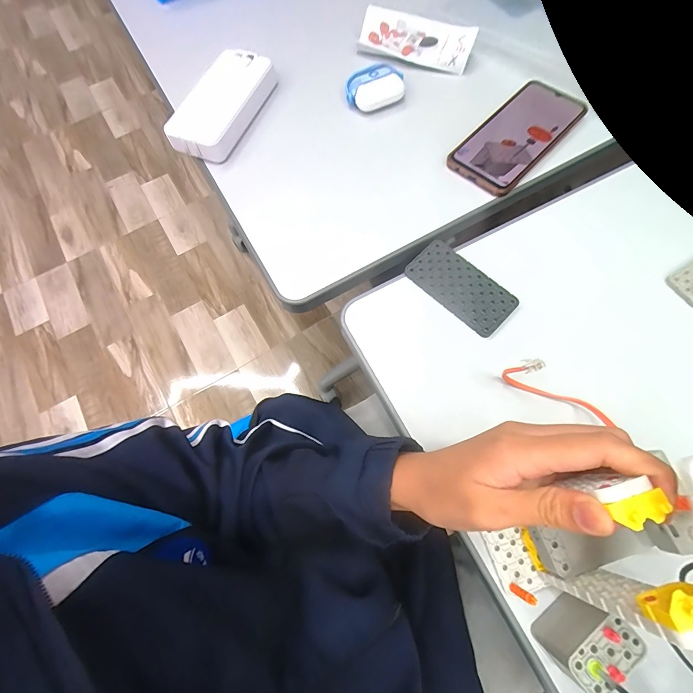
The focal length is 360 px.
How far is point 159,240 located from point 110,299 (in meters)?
0.23

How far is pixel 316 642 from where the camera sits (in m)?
0.26

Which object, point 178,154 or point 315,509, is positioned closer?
point 315,509

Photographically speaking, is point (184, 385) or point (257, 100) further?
point (184, 385)

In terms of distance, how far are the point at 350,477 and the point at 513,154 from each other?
36.3 centimetres

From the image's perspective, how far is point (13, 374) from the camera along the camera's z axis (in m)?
1.03

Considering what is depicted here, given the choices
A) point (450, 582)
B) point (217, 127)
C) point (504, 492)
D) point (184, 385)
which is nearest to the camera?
point (504, 492)

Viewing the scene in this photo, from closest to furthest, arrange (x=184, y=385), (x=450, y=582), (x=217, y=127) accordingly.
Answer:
(x=450, y=582)
(x=217, y=127)
(x=184, y=385)

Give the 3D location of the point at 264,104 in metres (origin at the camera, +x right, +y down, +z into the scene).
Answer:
(-0.097, -0.287, 0.425)

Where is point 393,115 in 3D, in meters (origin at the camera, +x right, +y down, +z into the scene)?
(0.056, -0.276, 0.430)

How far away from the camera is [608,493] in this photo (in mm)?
158

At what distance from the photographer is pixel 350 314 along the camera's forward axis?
34.3 centimetres

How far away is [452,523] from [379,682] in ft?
0.48

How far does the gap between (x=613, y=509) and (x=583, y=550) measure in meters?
0.09

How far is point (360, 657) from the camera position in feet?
0.85

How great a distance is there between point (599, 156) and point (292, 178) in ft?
1.15

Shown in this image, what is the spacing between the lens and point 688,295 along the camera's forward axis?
12.70 inches

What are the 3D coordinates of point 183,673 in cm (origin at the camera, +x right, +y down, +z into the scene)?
(-7.9, 15.8, 17.3)

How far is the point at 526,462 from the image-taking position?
18.2 cm

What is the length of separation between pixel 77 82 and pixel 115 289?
934 mm

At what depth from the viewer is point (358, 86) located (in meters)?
0.40

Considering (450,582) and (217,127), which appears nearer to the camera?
(450,582)

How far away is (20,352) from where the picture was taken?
1.02 metres
